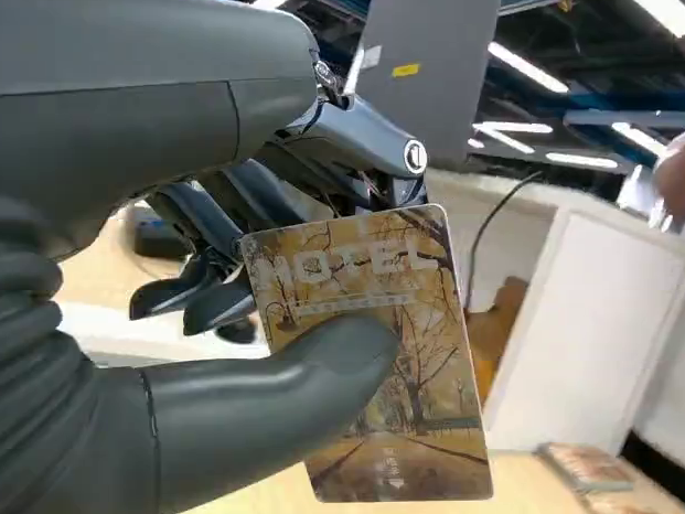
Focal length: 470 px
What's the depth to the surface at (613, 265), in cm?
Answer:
About 40.8 cm from the camera.
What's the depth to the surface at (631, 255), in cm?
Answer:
The surface at (631, 255) sits about 41.0 cm away.
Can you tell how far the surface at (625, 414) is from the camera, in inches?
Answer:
18.3 in or so.
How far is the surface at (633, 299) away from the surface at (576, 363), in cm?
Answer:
Estimated: 8.3 cm.
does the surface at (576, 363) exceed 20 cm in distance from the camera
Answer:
yep
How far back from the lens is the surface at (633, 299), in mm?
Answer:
Depth: 426 mm.
